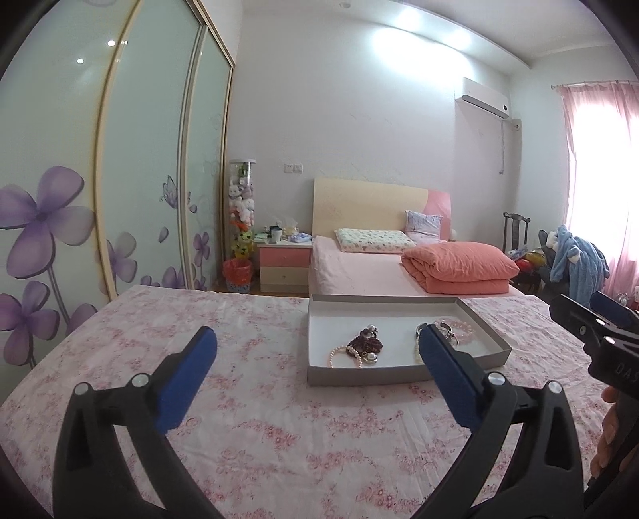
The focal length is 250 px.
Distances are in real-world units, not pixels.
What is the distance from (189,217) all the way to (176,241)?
21.6cm

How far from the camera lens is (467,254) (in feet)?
4.178

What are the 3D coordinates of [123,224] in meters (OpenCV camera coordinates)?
(-0.860, -0.157, 0.823)

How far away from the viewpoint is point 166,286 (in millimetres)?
1252

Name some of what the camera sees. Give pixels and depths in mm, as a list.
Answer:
- grey tray (360, 377): 274 mm
- floral tablecloth (256, 431): 204 mm

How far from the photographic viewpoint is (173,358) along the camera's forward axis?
7.4 centimetres

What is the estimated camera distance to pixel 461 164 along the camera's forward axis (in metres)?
2.280

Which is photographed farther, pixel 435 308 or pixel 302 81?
pixel 302 81

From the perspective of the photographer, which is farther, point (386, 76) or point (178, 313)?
point (386, 76)

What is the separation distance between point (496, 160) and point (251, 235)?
3011mm

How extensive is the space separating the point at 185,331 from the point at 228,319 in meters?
0.084

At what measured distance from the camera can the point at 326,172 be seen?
2233mm

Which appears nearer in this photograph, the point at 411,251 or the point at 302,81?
the point at 411,251

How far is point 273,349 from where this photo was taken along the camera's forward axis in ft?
1.136

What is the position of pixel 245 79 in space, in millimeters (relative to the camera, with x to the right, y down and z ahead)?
(-725, -1800, 1868)

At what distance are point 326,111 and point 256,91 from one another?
72.6 centimetres

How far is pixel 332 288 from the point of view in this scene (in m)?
1.314

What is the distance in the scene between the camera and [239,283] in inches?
77.78
